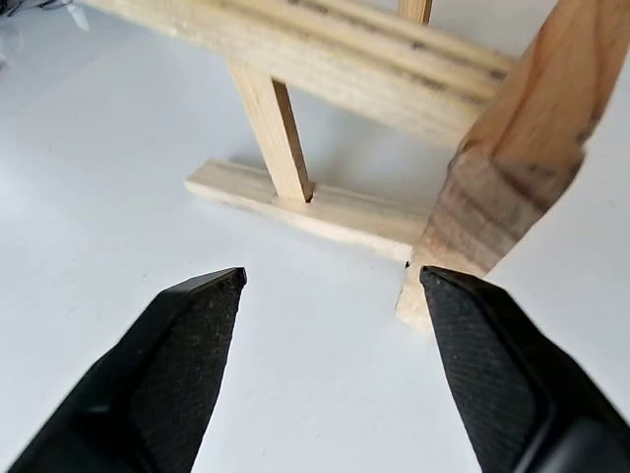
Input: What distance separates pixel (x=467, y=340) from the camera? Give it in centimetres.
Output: about 7.2 centimetres
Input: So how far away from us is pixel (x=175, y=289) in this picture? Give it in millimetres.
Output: about 75 millimetres
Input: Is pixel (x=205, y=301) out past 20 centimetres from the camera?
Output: no
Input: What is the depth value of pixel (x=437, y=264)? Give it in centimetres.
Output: about 12.1 centimetres
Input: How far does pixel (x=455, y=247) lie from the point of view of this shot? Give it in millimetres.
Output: about 109 millimetres
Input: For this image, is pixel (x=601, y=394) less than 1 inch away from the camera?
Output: no
